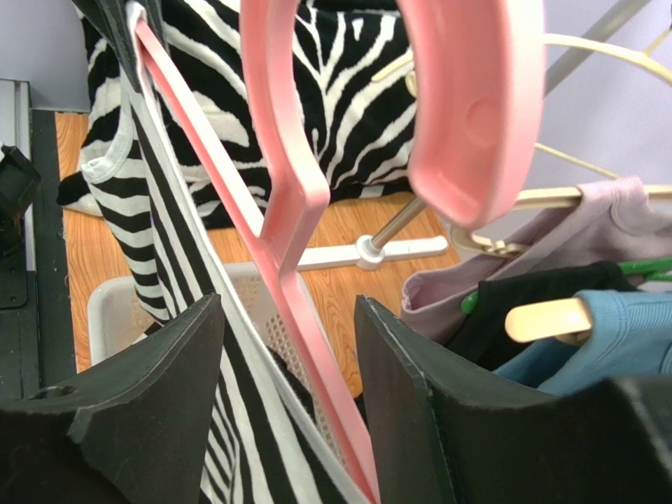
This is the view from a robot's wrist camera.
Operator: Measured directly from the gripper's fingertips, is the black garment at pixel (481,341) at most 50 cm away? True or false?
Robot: True.
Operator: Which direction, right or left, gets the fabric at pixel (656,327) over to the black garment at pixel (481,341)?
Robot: Left.
